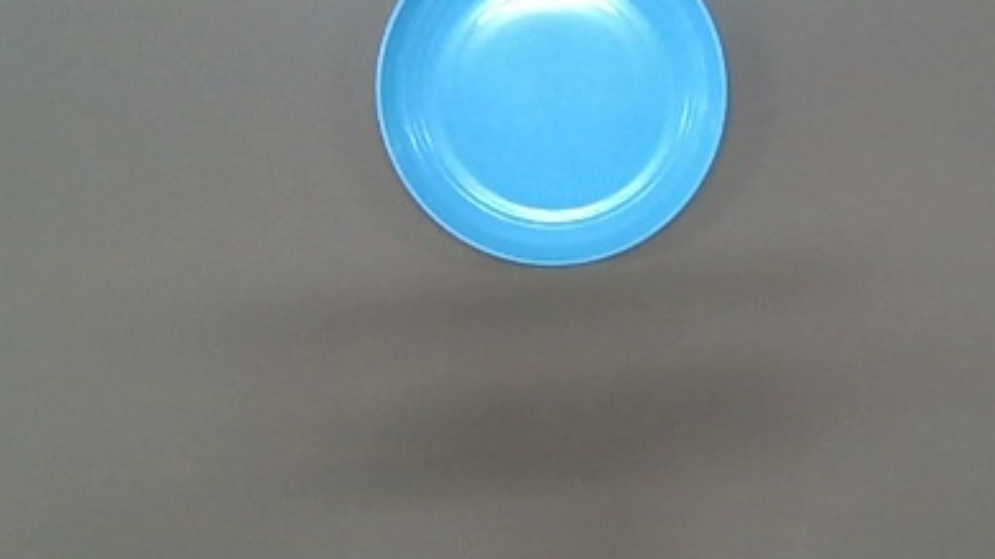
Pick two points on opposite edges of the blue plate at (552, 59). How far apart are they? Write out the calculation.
Physical span ≈ 19.6 cm
Edge pixels: (378, 90), (725, 90)
Span in the image = 725 − 378 = 347 px
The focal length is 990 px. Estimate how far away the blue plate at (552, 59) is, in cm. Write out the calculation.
Distance from the camera = focal length × physical span / span in the image = 990 × 19.6 / 347 = 55.9 cm
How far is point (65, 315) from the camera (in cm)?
59.1
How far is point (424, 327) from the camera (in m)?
0.603
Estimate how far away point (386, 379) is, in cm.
60.8
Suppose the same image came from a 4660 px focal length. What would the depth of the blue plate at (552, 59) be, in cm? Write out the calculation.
Distance from the camera = focal length × physical span / span in the image = 4660 × 19.6 / 347 = 263.2 cm
